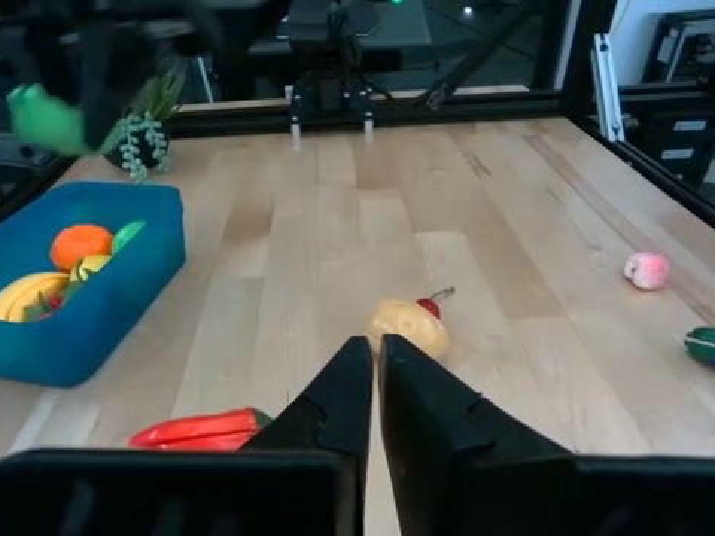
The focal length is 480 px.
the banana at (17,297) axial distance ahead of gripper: 235 mm
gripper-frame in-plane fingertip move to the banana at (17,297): left 247 mm / down 84 mm
